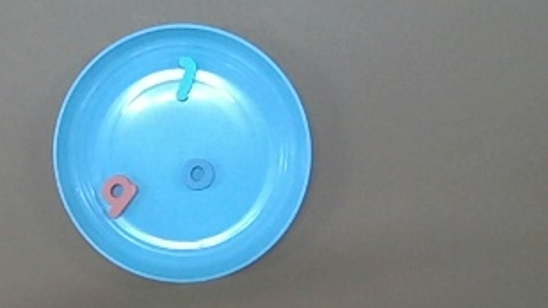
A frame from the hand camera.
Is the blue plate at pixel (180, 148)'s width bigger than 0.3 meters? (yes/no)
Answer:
No
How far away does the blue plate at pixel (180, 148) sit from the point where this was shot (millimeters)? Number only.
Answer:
546
